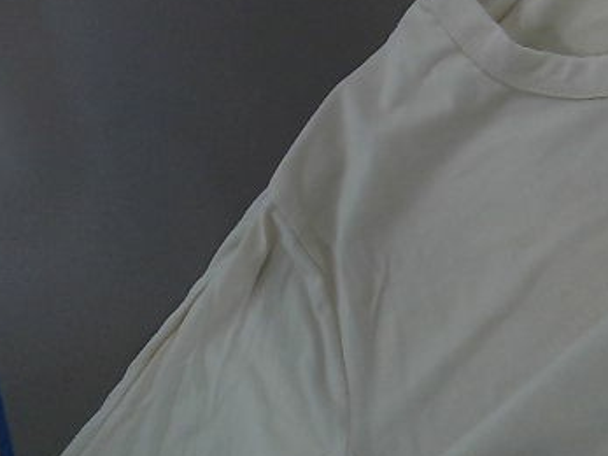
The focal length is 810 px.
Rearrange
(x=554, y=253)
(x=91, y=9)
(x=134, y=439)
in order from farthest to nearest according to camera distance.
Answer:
(x=91, y=9) → (x=134, y=439) → (x=554, y=253)

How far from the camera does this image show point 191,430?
408 millimetres

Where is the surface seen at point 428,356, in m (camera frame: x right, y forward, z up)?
(0.054, 0.357, -0.056)

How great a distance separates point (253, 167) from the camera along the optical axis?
0.403m

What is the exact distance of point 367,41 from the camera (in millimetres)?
380

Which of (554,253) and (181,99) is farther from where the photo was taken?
(181,99)

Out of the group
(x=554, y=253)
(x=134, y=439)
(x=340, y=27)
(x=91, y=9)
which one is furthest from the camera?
(x=91, y=9)

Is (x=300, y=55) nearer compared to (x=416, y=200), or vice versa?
(x=416, y=200)

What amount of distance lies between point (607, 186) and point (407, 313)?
0.331ft

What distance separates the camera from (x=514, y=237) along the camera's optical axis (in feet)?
1.129

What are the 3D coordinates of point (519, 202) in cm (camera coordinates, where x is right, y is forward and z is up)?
(9.2, 34.4, 1.1)

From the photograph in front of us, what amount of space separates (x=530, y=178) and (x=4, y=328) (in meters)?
0.304

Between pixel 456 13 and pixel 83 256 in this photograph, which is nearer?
pixel 456 13

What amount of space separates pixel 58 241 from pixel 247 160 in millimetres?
126

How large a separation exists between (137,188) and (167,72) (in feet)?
0.209

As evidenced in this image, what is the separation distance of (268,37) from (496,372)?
7.62 inches

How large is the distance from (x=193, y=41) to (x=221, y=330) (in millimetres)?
151

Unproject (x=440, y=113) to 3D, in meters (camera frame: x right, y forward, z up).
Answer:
(0.061, 0.359, 0.051)

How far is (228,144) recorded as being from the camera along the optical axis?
0.410 meters

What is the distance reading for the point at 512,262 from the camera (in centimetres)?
34.4

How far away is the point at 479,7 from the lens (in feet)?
1.124

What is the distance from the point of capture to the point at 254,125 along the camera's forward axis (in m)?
0.404

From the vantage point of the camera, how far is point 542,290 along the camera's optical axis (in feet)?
1.107
